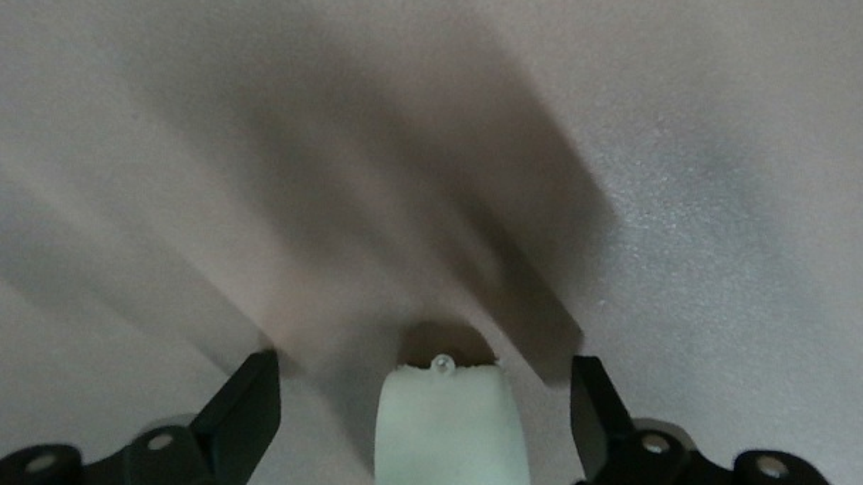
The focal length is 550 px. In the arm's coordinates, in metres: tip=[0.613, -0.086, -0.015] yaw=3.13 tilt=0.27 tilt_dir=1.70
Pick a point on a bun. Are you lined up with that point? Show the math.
Bun: pixel (443, 441)
Spot straight below the gripper: (424, 392)
Gap right in the picture ≈ 0.006 m
Gap up in the picture ≈ 0.013 m, after correcting for the viewing angle (in raw pixels, the point is below the landing spot)
Picture right, in the arm's axes = (cos(yaw), sin(yaw)) = (cos(3.13), sin(3.13)) = (-1.000, 0.012)
Picture up, in the arm's axes = (-sin(yaw), cos(yaw)) = (-0.012, -1.000)
Move = gap right · picture right + gap up · picture up = 0.006 · (-1.000, 0.012) + 0.013 · (-0.012, -1.000) = (-0.006, -0.013) m
New position = tip + move = (0.613, -0.086) + (-0.006, -0.013) = (0.607, -0.099) m
Length of the move = √((-0.006)² + (-0.013)²) = 0.014 m
Lined up (within 0.02 m)? 0.014 < 0.02, so yes
